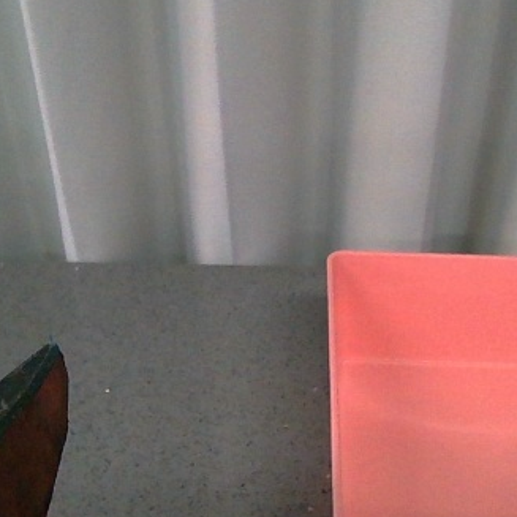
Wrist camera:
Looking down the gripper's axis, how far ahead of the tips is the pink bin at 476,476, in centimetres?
Roughly 20.3 centimetres.
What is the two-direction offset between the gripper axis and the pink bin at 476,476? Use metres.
Right 0.135 metres, then down 0.295 metres.
